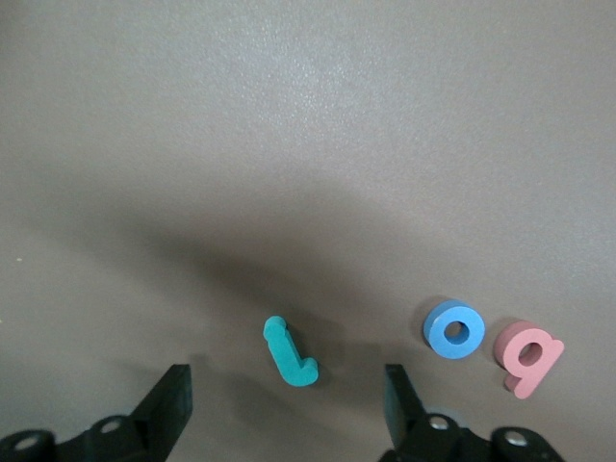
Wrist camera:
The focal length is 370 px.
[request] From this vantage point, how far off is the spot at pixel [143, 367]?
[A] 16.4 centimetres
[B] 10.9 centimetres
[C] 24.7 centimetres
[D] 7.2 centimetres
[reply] A
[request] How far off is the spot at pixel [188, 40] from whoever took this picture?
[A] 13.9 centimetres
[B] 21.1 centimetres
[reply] A
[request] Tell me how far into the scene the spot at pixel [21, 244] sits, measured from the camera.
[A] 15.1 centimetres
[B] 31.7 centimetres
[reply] A
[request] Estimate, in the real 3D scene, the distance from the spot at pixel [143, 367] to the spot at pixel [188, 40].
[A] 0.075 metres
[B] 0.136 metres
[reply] B
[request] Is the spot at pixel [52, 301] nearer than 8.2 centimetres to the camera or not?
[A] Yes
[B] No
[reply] B
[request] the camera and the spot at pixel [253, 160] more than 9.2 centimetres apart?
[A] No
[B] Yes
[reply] B
